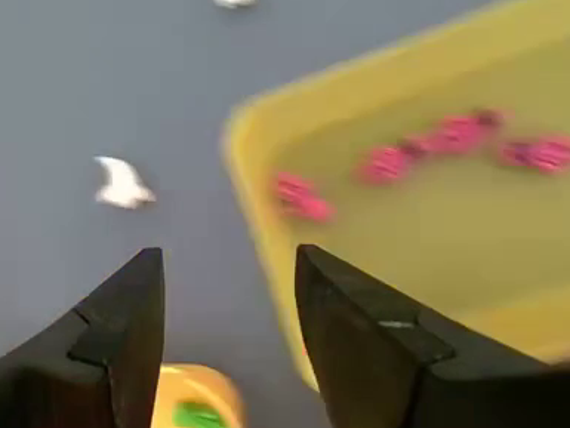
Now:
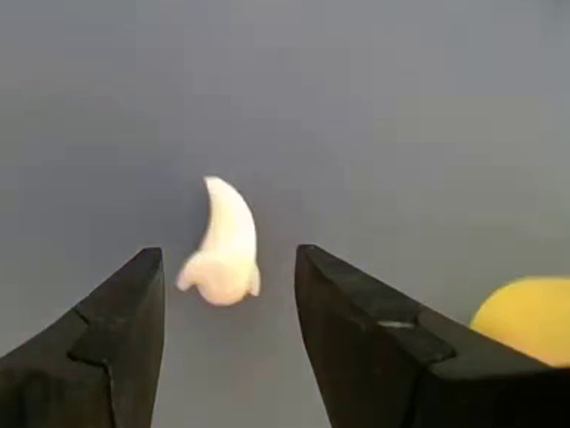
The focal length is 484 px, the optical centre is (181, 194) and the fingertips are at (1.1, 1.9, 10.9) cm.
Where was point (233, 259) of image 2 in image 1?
[125, 185]
